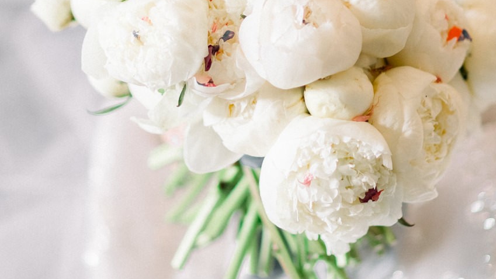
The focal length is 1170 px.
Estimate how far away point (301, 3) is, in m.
0.671
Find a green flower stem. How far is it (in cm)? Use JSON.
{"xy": [273, 231], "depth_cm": 88.6}
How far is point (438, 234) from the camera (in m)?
0.939
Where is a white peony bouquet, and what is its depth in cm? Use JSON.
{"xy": [271, 44], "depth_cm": 66.4}
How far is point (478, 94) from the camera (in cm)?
80.5
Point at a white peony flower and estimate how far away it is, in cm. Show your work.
Location: (329, 181)
Edges: (264, 162), (401, 200)
Span in the image = √((401 − 264)² + (200 − 162)²) = 142 px
Actual span ≈ 8.2 cm
Distance from the camera = focal length × actual span ÷ span in the image = 1170 × 8.2 ÷ 142 = 67.6 cm
